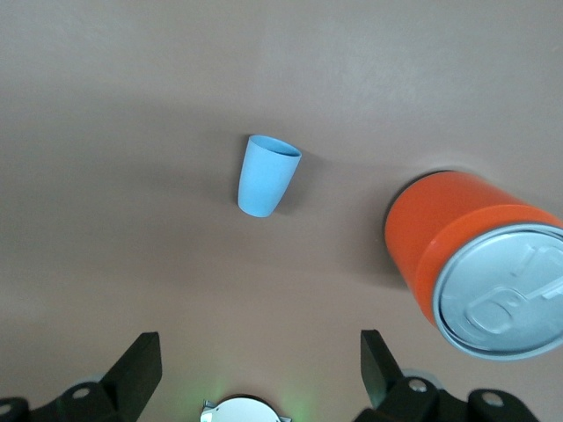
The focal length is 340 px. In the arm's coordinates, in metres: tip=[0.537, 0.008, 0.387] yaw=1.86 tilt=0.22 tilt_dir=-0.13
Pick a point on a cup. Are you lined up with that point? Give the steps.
Cup: at (270, 163)
Going straight down, the gripper lands at: (296, 173)
Gap right in the image ≈ -0.031 m
Gap up in the image ≈ 0.029 m
Image right, in the arm's axes = (cos(yaw), sin(yaw)) = (cos(1.86), sin(1.86)) = (-0.285, 0.958)
Image up, in the arm's axes = (-sin(yaw), cos(yaw)) = (-0.958, -0.285)
Move = gap right · image right + gap up · image up = -0.031 · (-0.285, 0.958) + 0.029 · (-0.958, -0.285) = (-0.019, -0.038) m
Target = tip + move = (0.537, 0.008) + (-0.019, -0.038) = (0.518, -0.030) m
Distance to move = √((-0.019)² + (-0.038)²) = 0.042 m
Lined up (within 0.02 m)? 0.042 ≥ 0.02, so no
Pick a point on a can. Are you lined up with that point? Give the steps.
Can: at (476, 252)
Going straight down, the gripper lands at: (296, 173)
Gap right in the image ≈ 0.190 m
Gap up in the image ≈ -0.039 m
Image right, in the arm's axes = (cos(yaw), sin(yaw)) = (cos(1.86), sin(1.86)) = (-0.285, 0.958)
Image up, in the arm's axes = (-sin(yaw), cos(yaw)) = (-0.958, -0.285)
Move = gap right · image right + gap up · image up = 0.190 · (-0.285, 0.958) + (-0.039) · (-0.958, -0.285) = (-0.017, 0.193) m
Target = tip + move = (0.537, 0.008) + (-0.017, 0.193) = (0.520, 0.201) m
Distance to move = √((-0.017)² + 0.193²) = 0.194 m
Lined up (within 0.02 m)? 0.194 ≥ 0.02, so no
